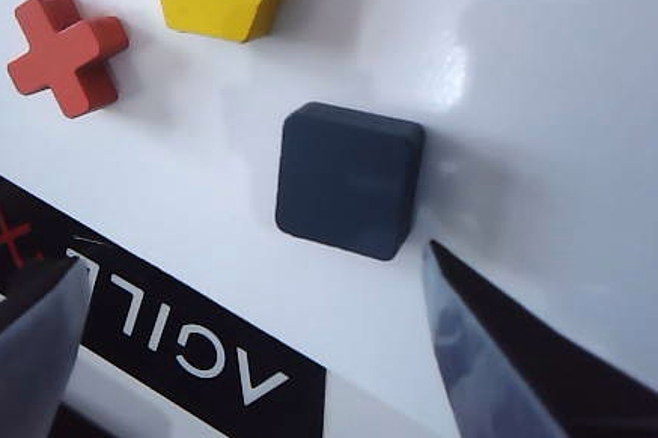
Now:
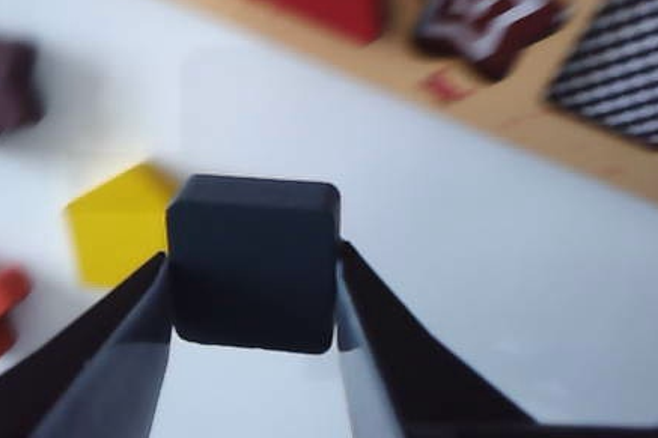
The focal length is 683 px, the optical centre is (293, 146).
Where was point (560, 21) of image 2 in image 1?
out of view
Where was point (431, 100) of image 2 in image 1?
out of view
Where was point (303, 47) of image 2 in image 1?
out of view
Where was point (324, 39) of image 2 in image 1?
out of view
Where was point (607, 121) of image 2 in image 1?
out of view
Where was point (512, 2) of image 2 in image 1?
out of view
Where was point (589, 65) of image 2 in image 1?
out of view
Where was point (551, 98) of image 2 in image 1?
out of view
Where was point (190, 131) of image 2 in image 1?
out of view
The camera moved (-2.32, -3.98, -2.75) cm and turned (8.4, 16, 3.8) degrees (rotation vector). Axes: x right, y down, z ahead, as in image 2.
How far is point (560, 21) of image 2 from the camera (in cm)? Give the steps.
Match in image 1: out of view, so can't triangulate
Depth by eye: about 15.6 cm
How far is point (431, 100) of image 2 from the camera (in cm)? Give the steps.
Match in image 1: out of view, so can't triangulate
Depth by eye: about 17.4 cm
